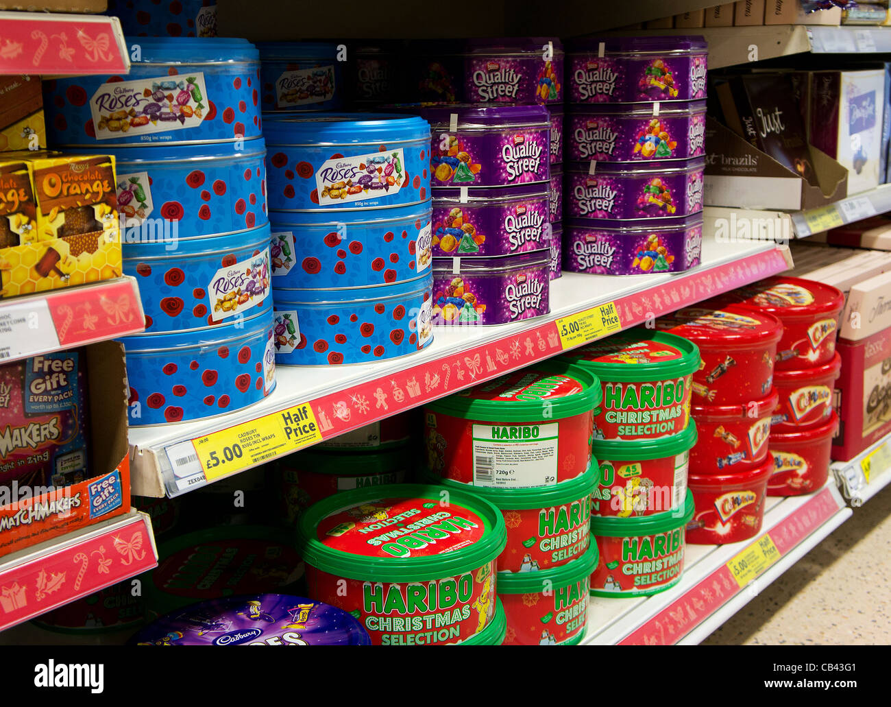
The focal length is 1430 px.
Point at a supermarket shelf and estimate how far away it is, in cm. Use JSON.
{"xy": [428, 367], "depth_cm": 159.3}
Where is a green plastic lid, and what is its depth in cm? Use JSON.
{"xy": [410, 551], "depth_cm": 157.3}
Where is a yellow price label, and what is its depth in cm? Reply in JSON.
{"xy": [257, 441], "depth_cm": 141.4}
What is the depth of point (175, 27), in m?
1.43
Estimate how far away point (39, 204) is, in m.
1.20
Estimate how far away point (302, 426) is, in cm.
145.9
